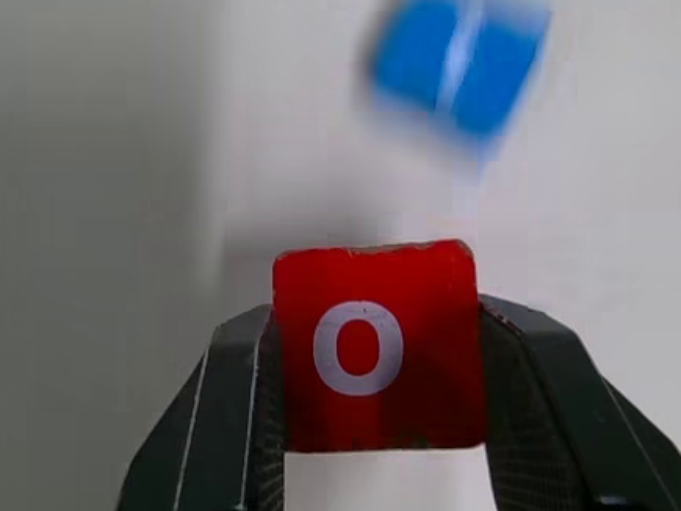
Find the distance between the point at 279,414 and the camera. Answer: Relative to the camera, the point at 279,414 sits at a depth of 8.6 cm.
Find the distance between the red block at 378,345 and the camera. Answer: Relative to the camera, the red block at 378,345 sits at a depth of 9.5 cm.
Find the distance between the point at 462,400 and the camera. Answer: Relative to the camera, the point at 462,400 sits at a depth of 9.3 cm.
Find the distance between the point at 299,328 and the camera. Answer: Relative to the camera, the point at 299,328 sits at a depth of 9.6 cm.
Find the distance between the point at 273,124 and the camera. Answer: Relative to the camera, the point at 273,124 sits at a depth of 15.8 cm.
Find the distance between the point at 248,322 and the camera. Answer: Relative to the camera, the point at 248,322 sits at a depth of 9.1 cm.
